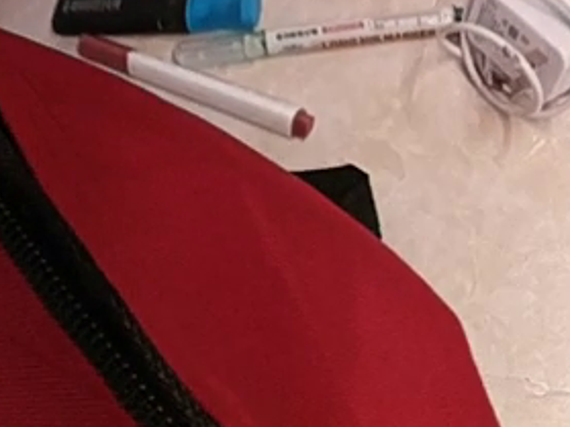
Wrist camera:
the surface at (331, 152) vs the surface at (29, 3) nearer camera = surface at (331, 152)
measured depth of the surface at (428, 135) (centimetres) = 30
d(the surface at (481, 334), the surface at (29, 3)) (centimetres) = 28
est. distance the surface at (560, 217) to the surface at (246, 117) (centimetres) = 14
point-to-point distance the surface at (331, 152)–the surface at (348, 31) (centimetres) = 6
